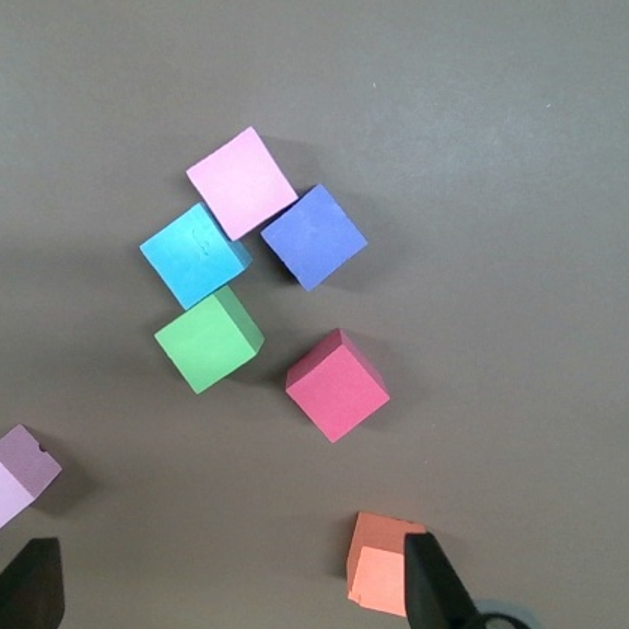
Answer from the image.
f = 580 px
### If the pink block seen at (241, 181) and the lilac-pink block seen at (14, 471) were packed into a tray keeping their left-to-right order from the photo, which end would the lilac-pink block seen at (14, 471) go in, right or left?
left

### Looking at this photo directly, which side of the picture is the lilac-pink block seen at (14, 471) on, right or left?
left

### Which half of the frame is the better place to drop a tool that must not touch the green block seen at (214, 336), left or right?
right

